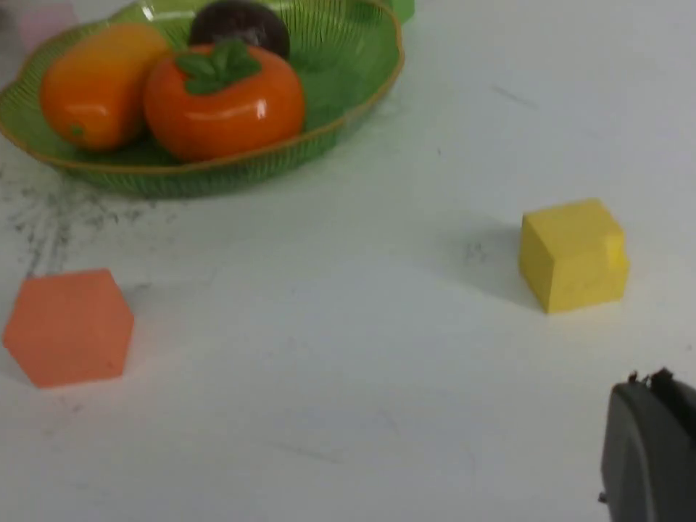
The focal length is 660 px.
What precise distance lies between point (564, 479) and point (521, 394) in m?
0.038

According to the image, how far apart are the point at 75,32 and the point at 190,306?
0.241m

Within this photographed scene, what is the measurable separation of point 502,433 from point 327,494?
67 mm

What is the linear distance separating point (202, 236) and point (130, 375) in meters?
0.091

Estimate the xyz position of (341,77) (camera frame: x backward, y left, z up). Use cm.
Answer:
(-45.2, 0.4, 12.5)

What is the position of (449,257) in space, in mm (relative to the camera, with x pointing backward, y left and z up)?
(-313, -49, 2)

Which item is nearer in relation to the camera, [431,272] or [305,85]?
[431,272]

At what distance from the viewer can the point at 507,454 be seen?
232 millimetres

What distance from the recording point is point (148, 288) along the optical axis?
1.065 ft

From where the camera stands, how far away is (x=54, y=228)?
0.369m

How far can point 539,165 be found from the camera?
360 mm

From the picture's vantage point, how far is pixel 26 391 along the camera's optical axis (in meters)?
0.285

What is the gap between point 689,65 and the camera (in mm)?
419

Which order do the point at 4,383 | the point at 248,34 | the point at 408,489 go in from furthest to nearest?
the point at 248,34 > the point at 4,383 > the point at 408,489

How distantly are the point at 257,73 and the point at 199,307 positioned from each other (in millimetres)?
123

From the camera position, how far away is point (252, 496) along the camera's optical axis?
23.4cm

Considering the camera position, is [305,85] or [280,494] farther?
[305,85]

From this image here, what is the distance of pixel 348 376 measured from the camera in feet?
0.879

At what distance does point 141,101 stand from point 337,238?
0.449 ft

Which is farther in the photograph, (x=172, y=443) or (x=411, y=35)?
(x=411, y=35)

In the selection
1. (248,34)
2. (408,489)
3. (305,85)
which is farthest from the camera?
(305,85)

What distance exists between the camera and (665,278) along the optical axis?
0.938 feet

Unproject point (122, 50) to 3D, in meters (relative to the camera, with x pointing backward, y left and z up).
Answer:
(-0.379, 0.125, 0.117)
